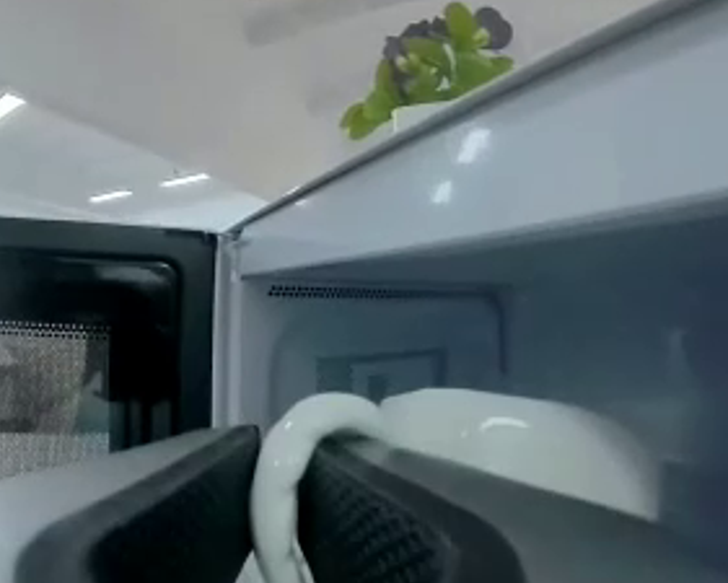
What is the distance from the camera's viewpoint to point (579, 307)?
328 millimetres

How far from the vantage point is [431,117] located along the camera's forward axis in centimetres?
9.3

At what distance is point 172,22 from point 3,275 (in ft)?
11.12

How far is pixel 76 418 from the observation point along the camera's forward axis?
0.20m

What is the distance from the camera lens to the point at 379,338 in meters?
0.31

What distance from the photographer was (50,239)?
0.575ft

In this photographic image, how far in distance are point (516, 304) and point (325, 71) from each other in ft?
13.48

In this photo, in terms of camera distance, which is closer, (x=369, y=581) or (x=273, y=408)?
(x=369, y=581)

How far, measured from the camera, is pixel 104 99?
83.39 inches

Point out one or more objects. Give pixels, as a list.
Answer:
- white cup (516,452)

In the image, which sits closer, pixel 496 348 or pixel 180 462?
pixel 180 462

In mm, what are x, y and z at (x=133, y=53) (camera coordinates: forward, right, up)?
(2214, -1658, 1755)

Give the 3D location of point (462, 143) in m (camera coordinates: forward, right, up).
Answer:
(0.089, 0.024, 0.034)

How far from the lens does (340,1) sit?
283.9 centimetres

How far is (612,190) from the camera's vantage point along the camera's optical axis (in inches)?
2.53

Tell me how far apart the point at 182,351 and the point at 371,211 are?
159mm

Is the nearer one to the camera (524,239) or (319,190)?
(524,239)

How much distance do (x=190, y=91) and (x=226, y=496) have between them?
3502 millimetres
